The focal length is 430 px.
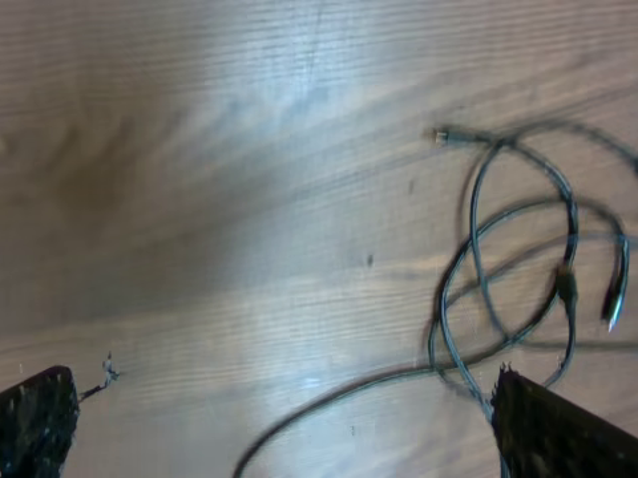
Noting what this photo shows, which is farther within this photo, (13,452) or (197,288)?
(197,288)

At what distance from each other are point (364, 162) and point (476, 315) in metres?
0.148

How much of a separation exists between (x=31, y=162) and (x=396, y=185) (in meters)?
0.221

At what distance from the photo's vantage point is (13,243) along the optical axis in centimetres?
24.5

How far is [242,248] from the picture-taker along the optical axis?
27.7 cm

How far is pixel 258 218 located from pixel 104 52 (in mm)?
128

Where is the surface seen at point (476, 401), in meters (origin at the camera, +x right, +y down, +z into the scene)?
(0.127, 0.132, 0.357)

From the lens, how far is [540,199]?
12.40 inches

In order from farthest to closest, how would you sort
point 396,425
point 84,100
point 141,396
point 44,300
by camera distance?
point 396,425, point 141,396, point 44,300, point 84,100

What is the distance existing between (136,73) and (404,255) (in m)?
0.204

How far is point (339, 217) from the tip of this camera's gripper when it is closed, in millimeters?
198

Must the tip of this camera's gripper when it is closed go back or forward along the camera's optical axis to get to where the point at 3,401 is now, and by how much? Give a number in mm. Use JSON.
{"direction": "back", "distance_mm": 25}

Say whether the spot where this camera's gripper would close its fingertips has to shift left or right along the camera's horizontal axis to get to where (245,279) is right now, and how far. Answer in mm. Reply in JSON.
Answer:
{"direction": "left", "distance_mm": 42}

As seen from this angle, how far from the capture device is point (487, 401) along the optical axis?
1.179 ft

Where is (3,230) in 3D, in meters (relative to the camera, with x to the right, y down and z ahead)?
(-0.187, -0.005, 0.242)

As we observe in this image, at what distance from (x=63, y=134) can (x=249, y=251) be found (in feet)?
0.420

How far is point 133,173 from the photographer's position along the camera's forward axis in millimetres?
249

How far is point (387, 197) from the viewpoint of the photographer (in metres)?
0.289

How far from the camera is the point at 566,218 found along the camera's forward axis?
0.325m

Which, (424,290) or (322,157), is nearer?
(322,157)

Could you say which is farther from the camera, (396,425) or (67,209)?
(396,425)

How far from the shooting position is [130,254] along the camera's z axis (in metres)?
0.262

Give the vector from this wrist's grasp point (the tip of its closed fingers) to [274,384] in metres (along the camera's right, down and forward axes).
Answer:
(-0.025, 0.072, 0.217)

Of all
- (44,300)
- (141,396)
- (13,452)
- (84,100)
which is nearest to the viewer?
(13,452)

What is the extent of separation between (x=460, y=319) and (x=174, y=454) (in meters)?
0.235

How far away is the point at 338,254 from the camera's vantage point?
0.293 metres

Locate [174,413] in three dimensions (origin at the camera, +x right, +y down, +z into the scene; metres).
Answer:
(-0.103, 0.125, 0.301)
